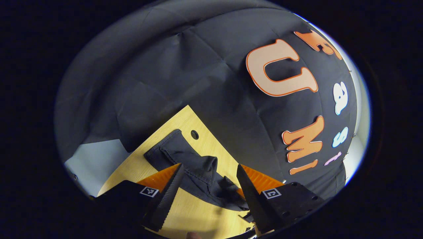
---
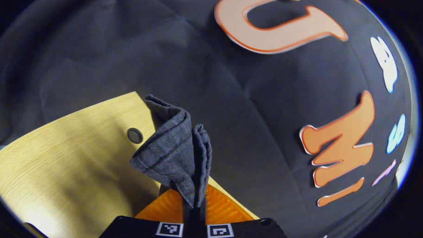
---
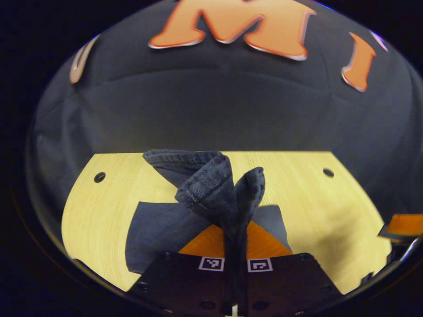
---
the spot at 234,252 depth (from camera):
3.0 inches
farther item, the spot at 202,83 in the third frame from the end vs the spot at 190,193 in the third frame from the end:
the spot at 202,83 in the third frame from the end
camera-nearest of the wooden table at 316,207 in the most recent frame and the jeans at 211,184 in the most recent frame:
the jeans
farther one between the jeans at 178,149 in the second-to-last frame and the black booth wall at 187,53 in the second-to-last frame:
the black booth wall
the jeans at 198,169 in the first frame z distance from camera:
12.1 inches
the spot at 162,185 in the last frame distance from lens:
10.5 inches
